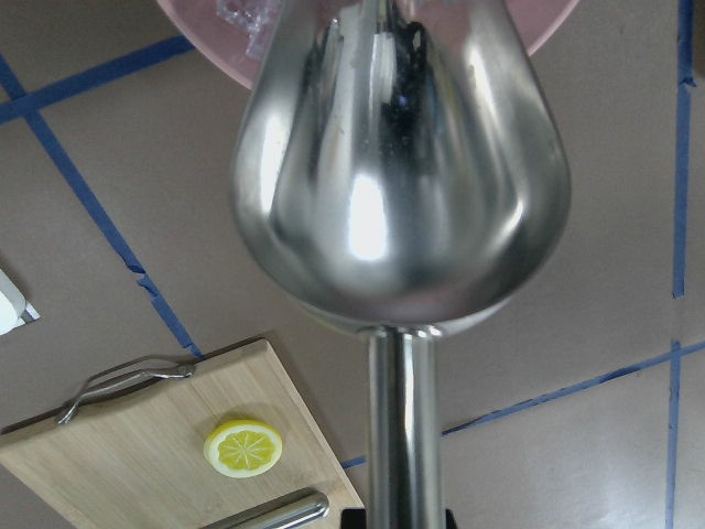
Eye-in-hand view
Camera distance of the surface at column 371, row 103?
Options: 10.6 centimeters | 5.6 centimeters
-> 10.6 centimeters
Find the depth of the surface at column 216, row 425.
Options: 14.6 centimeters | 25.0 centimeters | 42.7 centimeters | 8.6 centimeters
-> 42.7 centimeters
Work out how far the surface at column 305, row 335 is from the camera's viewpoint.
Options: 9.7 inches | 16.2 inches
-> 16.2 inches
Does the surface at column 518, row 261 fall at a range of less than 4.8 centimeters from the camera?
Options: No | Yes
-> No
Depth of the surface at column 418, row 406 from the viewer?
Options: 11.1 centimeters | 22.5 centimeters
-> 11.1 centimeters
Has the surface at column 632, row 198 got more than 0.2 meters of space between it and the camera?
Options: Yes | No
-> Yes
